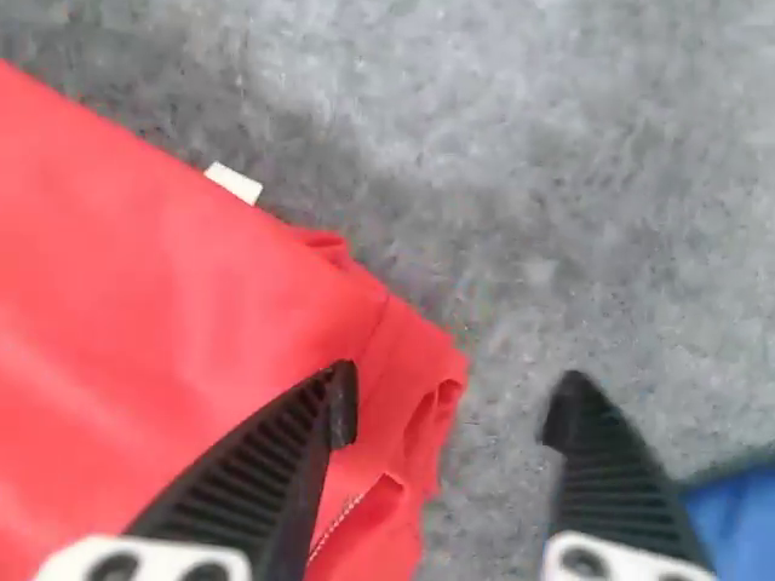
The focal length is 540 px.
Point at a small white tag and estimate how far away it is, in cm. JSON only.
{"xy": [246, 188], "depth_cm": 16.0}
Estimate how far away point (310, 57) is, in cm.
15.4
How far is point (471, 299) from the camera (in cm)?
17.3
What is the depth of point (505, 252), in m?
0.171
